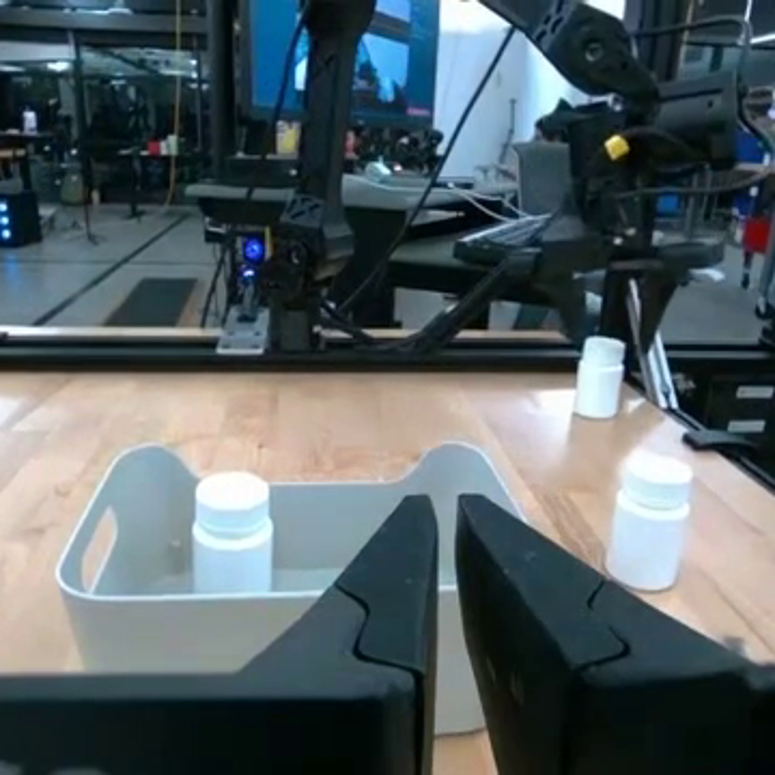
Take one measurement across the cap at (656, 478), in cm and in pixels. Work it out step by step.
Actual size ≈ 3.7 cm
Edges: (623, 478), (692, 478)
Apparent size = 692 - 623 = 69 px
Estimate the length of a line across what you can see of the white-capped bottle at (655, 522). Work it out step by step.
Actual size ≈ 3.9 cm
Edges: (615, 515), (685, 528)
Apparent size = √((685 - 615)² + (528 - 515)²) = 71 px
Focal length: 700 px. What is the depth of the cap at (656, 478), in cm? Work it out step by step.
Distance = focal length × actual size / apparent size = 700 × 3.7 / 69 = 37.5 cm
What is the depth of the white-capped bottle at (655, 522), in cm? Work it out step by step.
Distance = focal length × actual size / apparent size = 700 × 3.9 / 71 = 38.5 cm
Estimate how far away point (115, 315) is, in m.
3.05
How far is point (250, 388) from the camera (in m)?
0.70
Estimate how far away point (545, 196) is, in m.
1.80
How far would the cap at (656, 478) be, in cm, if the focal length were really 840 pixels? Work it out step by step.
Distance = focal length × actual size / apparent size = 840 × 3.7 / 69 = 45.0 cm
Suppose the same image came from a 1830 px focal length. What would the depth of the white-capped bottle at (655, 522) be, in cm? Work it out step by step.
Distance = focal length × actual size / apparent size = 1830 × 3.9 / 71 = 100.5 cm
